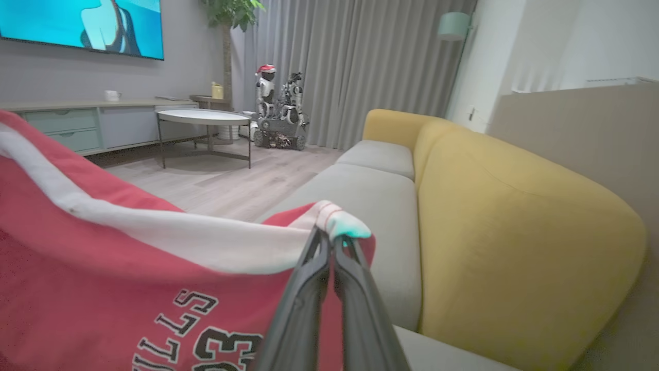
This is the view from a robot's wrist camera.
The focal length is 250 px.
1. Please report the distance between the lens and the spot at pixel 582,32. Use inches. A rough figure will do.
Maybe 47in.
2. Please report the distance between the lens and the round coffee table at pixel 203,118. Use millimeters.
1998mm from the camera.
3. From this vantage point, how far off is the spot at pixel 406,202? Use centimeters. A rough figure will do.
116cm or so.
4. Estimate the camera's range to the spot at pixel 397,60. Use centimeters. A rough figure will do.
Its depth is about 326cm.
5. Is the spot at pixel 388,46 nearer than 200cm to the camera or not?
No
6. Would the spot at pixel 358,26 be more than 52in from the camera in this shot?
Yes
